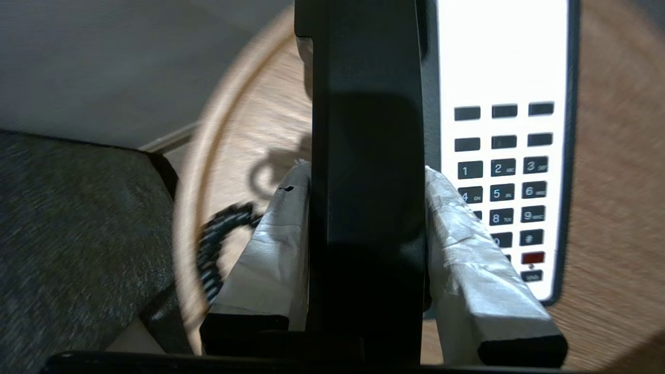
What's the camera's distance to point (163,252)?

Estimated at 21.7 inches.

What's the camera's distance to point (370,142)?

Estimated at 4.0 inches.

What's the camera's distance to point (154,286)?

Estimated at 19.4 inches.

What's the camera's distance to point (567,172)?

Estimated at 7.7 inches.

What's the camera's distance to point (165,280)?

Estimated at 20.8 inches.

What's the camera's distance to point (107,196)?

Estimated at 19.0 inches.

